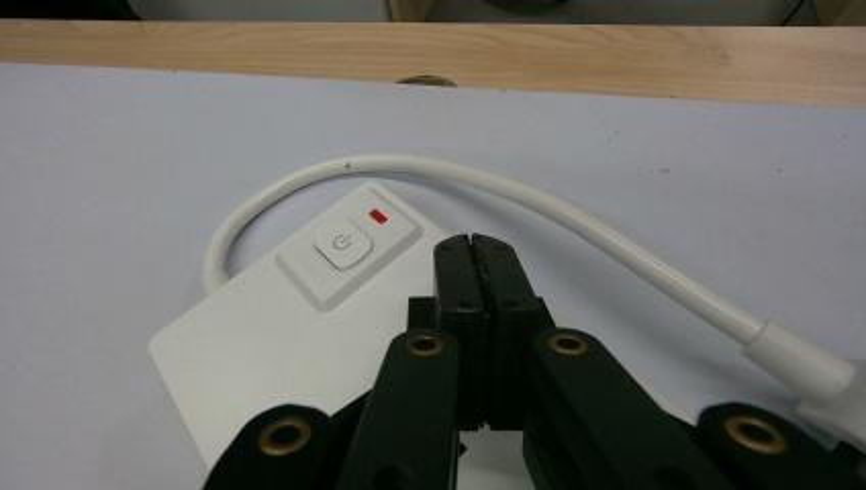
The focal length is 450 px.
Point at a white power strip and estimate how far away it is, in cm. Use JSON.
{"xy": [280, 341], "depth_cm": 11.8}
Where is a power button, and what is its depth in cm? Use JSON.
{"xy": [344, 243], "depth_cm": 13.2}
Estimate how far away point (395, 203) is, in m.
0.142
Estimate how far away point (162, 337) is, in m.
0.125
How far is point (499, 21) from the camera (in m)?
1.476
